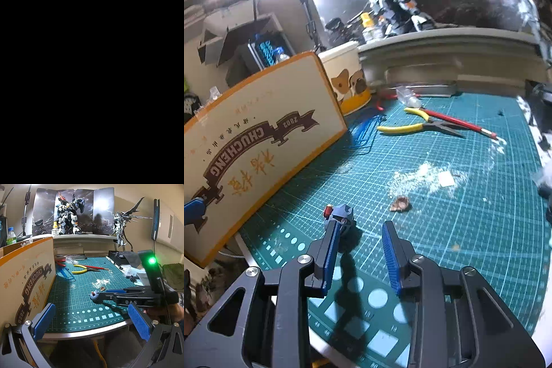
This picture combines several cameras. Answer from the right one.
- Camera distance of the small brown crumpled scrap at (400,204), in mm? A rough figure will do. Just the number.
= 146
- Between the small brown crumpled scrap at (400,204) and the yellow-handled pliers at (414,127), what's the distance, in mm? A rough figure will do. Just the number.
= 125
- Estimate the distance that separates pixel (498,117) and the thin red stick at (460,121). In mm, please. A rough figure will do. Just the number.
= 76
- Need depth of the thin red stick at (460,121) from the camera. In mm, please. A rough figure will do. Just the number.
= 203
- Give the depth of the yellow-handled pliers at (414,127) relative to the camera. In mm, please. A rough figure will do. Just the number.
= 221
